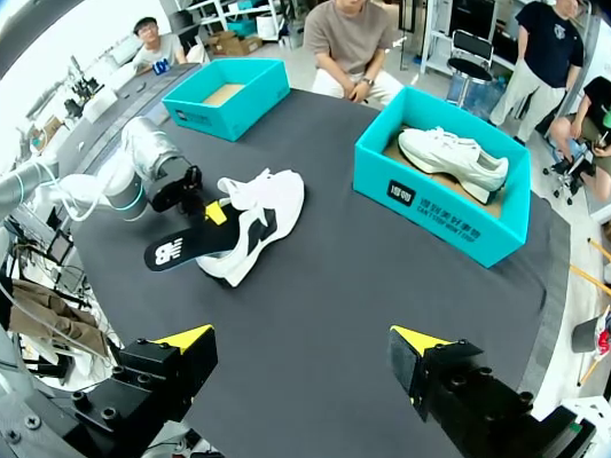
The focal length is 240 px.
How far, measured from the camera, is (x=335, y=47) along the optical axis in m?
1.038

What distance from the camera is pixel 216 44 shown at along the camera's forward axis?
9.216 feet

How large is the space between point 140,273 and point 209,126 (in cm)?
49.1

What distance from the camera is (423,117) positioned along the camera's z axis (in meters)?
0.555

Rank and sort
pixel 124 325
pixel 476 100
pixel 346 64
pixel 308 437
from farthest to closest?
pixel 476 100 > pixel 346 64 > pixel 124 325 > pixel 308 437

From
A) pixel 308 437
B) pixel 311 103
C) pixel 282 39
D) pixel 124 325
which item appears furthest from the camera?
pixel 282 39

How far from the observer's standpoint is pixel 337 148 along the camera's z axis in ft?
2.012

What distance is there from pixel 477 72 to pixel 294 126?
1.677 meters

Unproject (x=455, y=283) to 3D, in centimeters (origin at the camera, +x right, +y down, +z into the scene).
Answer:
(30.9, 10.7, 41.6)

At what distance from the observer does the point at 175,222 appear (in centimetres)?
58.0

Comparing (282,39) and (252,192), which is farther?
(282,39)

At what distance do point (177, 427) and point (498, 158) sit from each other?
1392mm

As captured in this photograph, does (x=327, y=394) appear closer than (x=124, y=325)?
Yes

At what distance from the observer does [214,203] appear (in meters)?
0.426

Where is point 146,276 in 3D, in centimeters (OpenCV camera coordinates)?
(-41.7, 11.9, 52.2)

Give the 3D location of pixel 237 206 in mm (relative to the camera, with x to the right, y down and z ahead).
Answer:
(-130, -44, 451)

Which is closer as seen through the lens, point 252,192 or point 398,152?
point 252,192

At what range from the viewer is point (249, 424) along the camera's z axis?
347 millimetres

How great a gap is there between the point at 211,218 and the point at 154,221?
307 millimetres

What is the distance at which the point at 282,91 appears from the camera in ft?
2.425

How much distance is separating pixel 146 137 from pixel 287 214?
37.5 cm

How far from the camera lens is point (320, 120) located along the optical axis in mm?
676

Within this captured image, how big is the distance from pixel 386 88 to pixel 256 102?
0.902m
